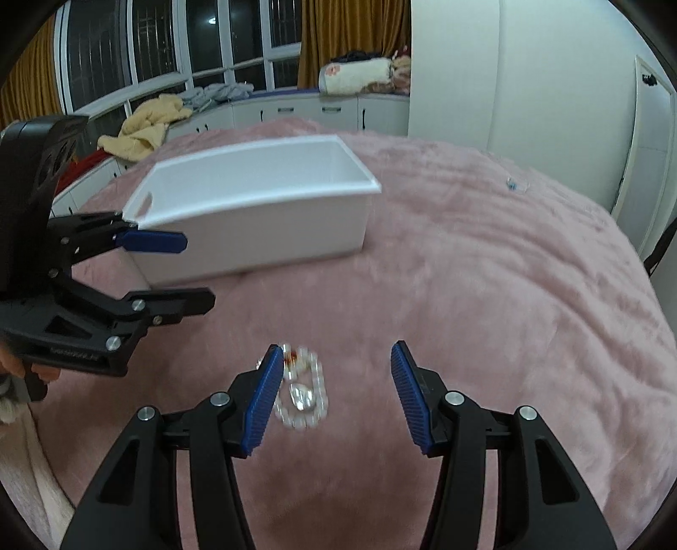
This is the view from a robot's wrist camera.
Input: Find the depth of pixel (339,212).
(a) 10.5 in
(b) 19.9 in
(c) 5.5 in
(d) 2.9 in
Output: a
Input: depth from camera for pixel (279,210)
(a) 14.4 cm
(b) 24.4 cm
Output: b
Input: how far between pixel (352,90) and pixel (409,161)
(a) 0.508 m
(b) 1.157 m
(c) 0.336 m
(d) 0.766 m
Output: b
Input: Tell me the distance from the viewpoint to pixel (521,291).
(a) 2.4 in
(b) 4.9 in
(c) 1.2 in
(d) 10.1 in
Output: d
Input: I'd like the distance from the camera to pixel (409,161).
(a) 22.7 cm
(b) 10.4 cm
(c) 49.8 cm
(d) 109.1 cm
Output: c
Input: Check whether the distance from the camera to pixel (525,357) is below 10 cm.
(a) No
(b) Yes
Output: a
